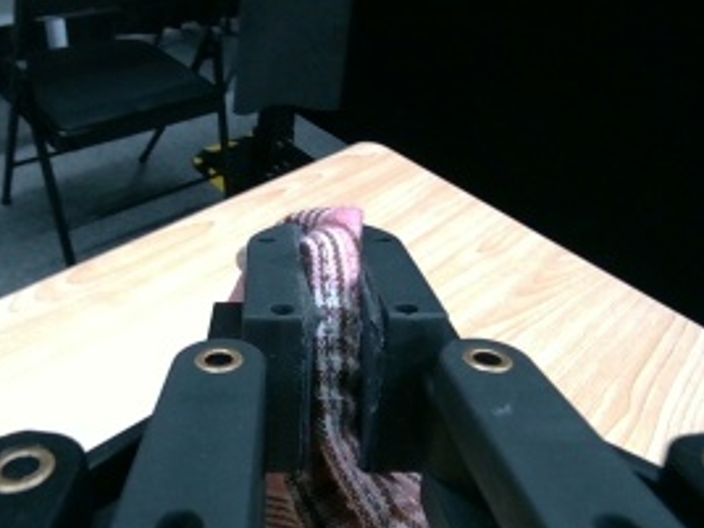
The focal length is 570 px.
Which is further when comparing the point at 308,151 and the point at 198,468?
the point at 308,151

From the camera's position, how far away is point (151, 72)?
1226 mm

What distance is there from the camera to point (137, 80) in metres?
1.187

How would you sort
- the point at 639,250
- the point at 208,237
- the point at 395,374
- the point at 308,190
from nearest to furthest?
the point at 395,374 → the point at 208,237 → the point at 308,190 → the point at 639,250

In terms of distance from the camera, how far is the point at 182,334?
0.399 meters

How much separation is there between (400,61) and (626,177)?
565 mm

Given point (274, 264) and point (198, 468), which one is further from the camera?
point (274, 264)

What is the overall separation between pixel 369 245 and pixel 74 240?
1427 mm

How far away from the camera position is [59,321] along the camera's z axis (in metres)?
0.381

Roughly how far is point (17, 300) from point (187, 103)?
2.930ft

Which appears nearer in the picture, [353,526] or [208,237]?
[353,526]

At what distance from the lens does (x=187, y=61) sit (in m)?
2.194

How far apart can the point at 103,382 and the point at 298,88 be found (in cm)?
125.6

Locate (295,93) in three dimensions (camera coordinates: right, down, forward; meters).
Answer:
(-0.152, -0.448, 1.497)

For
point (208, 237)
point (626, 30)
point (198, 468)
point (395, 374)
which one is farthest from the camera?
point (626, 30)

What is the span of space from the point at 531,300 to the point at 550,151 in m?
0.719

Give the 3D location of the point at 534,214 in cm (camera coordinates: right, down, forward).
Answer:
(36.5, -10.1, 122.1)

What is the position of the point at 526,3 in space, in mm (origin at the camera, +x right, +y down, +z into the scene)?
(314, -475, 1096)

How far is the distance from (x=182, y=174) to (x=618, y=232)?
1.145 meters

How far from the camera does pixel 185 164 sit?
1.697m

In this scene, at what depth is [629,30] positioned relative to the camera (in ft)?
3.243

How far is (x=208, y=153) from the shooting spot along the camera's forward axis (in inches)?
68.06

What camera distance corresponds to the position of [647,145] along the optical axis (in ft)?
3.362
